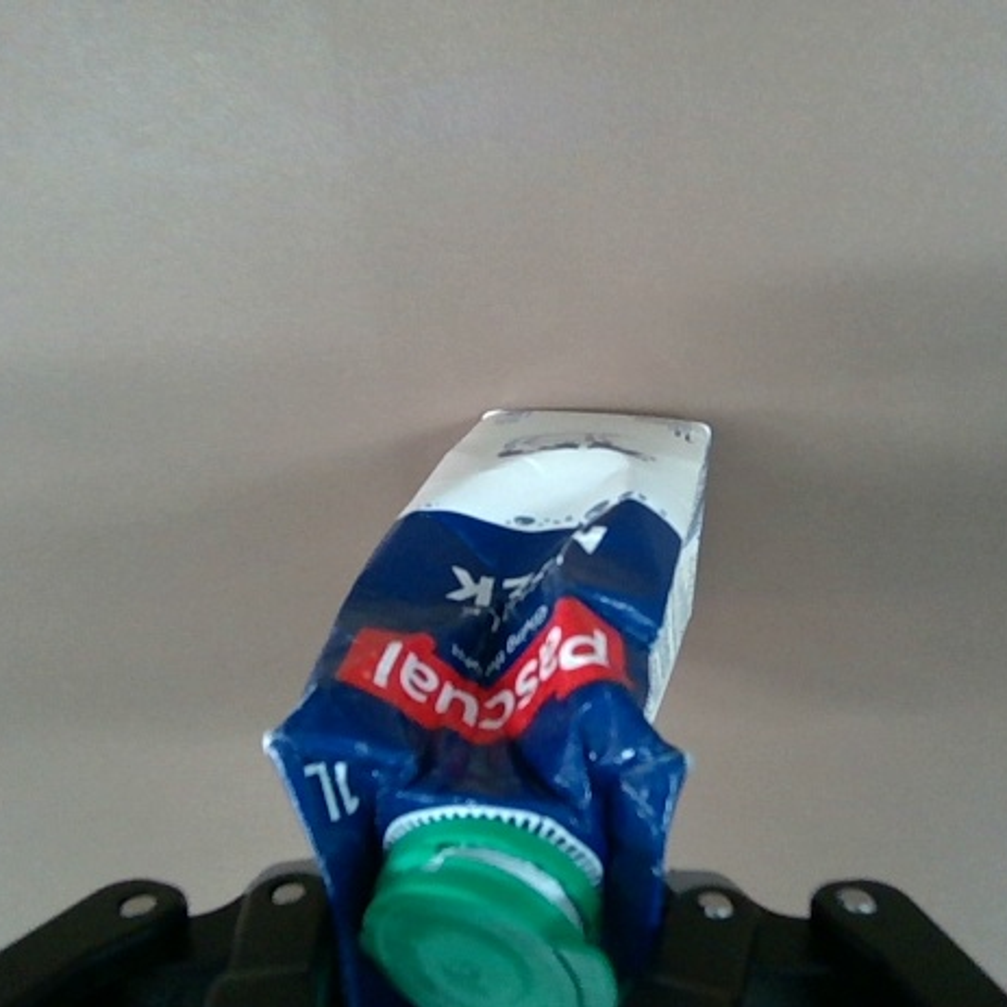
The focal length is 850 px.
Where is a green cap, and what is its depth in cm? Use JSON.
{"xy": [483, 918], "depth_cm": 10.2}
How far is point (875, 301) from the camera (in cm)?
26.1
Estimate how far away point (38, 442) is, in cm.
30.3
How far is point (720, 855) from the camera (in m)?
0.350
